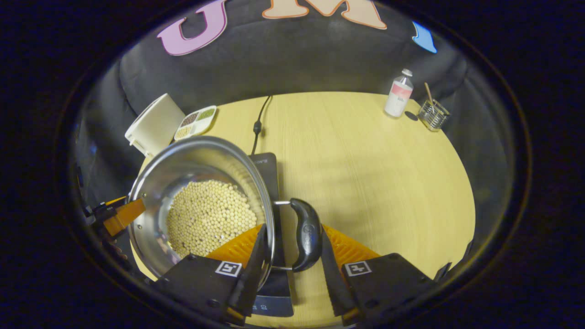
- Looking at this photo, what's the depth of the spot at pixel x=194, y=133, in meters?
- 0.374 m
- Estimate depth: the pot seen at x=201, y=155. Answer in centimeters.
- 19.1 cm
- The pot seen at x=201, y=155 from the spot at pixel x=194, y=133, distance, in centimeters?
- 27.0 cm
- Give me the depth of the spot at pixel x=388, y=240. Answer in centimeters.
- 19.8 cm
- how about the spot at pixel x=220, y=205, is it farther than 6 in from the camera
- yes
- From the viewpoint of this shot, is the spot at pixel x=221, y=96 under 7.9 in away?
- no
